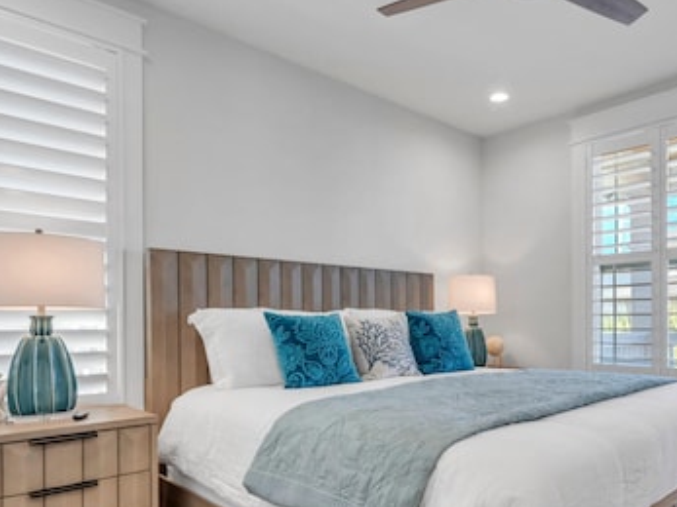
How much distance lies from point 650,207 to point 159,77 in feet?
10.3

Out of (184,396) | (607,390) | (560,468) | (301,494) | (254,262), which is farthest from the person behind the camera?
(254,262)

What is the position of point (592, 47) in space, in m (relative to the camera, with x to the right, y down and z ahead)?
(1.53, -1.22, 3.24)

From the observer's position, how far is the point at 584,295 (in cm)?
388

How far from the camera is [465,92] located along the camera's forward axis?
4.00 meters

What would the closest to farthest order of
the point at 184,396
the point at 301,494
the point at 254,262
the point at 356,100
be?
the point at 301,494 → the point at 184,396 → the point at 254,262 → the point at 356,100

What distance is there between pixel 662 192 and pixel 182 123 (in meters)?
3.02

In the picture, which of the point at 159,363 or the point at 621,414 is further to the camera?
the point at 159,363

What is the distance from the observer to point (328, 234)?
12.4ft

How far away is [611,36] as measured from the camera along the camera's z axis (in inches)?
122

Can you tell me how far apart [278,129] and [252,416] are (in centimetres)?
204

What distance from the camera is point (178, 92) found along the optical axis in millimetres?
3236

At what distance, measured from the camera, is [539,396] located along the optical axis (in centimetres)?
191

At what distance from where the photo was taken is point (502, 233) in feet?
15.2

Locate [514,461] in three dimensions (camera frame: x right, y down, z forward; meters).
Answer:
(0.43, 0.51, 1.25)

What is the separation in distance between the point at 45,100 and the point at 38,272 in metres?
0.95

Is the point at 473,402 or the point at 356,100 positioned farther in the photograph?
the point at 356,100

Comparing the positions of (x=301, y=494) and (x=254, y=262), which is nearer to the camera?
(x=301, y=494)

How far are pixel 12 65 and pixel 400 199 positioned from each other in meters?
2.41

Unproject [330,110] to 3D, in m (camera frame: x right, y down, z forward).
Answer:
(-0.01, -0.94, 3.88)

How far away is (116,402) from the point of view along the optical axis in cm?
280

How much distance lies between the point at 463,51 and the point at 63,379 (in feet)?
8.99

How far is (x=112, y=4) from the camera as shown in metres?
3.08
